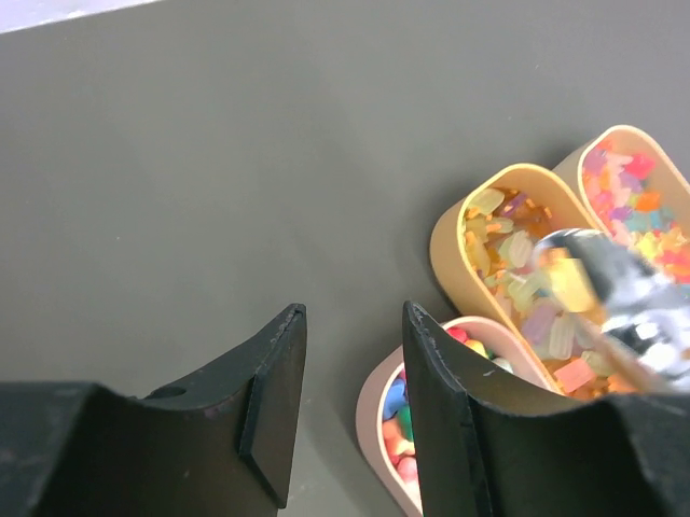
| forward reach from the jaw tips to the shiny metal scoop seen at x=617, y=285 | 4.2 cm |
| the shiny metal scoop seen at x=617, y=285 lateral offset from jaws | right by 13.0 cm |
